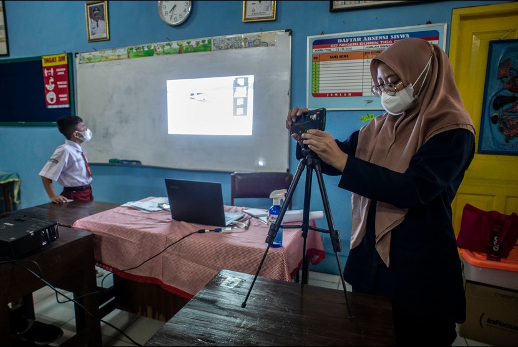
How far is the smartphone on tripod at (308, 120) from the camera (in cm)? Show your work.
Opposite edges: (290, 125), (326, 118)
Physical span ≈ 11.8 cm
Apparent span = √((326 − 290)² + (125 − 118)²) = 37 px
Focal length ≈ 290 px
Distance from the camera = focal length × physical span / apparent span = 290 × 11.8 / 37 = 92.5 cm
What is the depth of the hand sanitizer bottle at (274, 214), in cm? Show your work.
Opposite edges: (278, 189), (273, 247)
Physical span ≈ 29.8 cm
Apparent span = √((278 − 273)² + (247 − 189)²) = 58 px
Distance from the camera = focal length × physical span / apparent span = 290 × 29.8 / 58 = 149.0 cm
